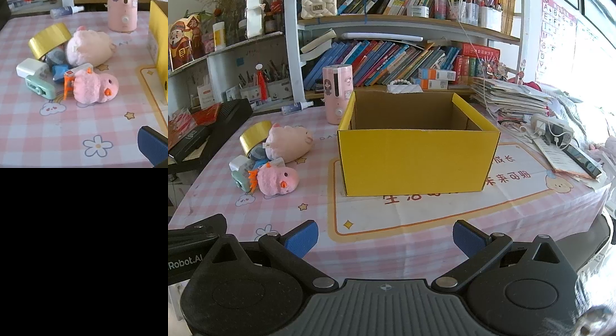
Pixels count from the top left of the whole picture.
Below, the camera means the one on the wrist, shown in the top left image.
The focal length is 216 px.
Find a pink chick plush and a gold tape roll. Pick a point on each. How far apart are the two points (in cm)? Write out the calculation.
Pink chick plush: at (94, 87), depth ≈ 33.0 cm
Gold tape roll: at (49, 39), depth ≈ 41.9 cm
Offset across the image ≈ 11.9 cm
Depth offset = 41.9 − 33.0 = 8.9 cm
Straight-line distance = √(offset across the image² + depth offset²) = √(11.9² + 8.9²) = 14.9 cm
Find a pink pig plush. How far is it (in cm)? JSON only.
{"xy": [89, 48], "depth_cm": 39.5}
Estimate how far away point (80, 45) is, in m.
0.390
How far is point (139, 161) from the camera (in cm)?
25.7
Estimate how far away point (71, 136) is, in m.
0.302
